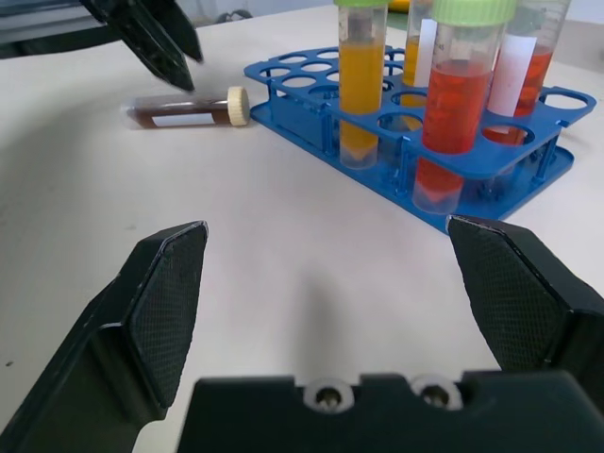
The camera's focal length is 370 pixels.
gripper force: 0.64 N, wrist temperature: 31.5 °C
**Question:** Estimate the camera's range to the spot at (439, 120). [cm] Just the number.
**Answer:** 19.0

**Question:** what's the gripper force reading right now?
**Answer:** 0.64 N

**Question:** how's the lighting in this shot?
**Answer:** it's bright and fairly even, with soft shadows on the table.

**Question:** The orange-filled tube at (362, 80) or the spot at (334, 143), which one's closer?
**Answer:** orange-filled tube at (362, 80)

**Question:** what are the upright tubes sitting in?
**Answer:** a blue rack

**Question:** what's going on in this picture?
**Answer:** a robot gripper is over a white table with a blue rack of tubes holding colored liquids, while a dark tube lies on the table near another black gripper-like arm.

